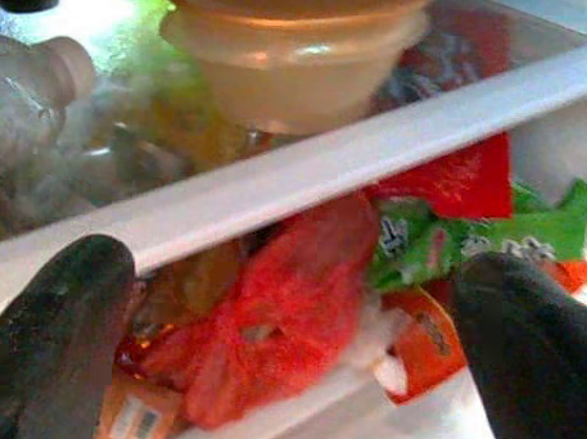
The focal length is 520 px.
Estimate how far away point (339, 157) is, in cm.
24.4
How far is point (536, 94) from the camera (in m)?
0.295
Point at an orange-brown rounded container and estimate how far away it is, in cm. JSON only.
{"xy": [297, 30], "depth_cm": 20.4}
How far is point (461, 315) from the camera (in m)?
0.097
